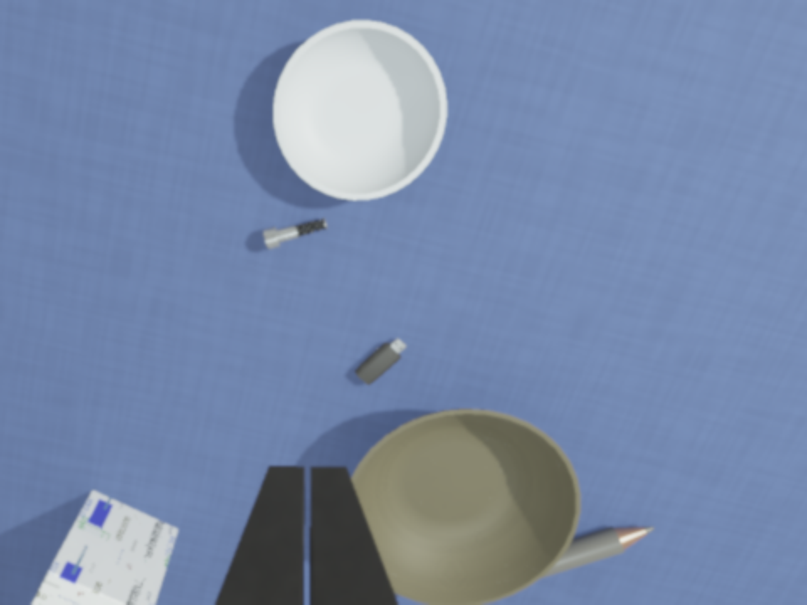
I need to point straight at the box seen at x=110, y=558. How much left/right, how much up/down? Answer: 12 cm to the left, 21 cm down
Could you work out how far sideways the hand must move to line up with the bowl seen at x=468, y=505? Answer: 11 cm to the right
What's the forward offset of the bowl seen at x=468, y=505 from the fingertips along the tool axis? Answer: 27 cm
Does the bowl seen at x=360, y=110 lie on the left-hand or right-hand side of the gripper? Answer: right
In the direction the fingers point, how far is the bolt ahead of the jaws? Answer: 27 cm
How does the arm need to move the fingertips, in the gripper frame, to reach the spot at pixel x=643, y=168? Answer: 19 cm to the right, 3 cm up, 27 cm forward
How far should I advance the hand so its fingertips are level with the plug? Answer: 27 cm
